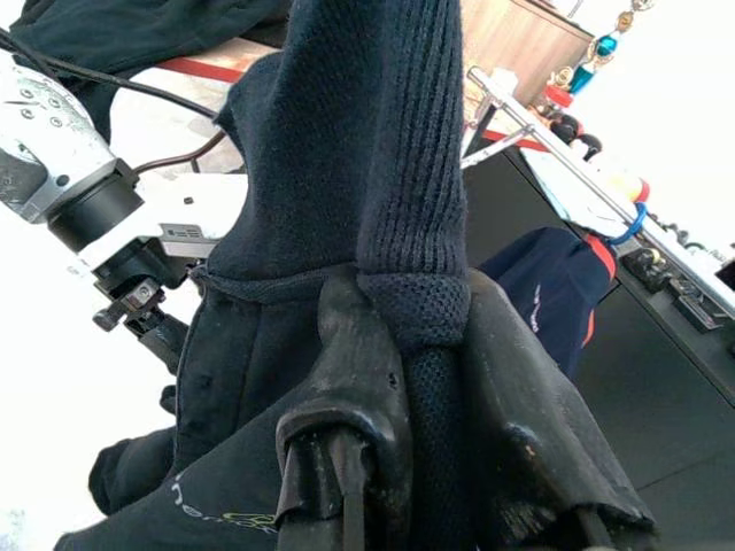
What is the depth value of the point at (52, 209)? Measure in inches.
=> About 10.1 in.
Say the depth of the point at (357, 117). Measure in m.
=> About 0.088 m.
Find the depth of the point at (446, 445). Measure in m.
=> About 0.063 m.
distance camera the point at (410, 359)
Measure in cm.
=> About 6.7 cm.
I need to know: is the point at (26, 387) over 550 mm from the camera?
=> Yes.
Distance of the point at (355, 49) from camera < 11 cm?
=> Yes.
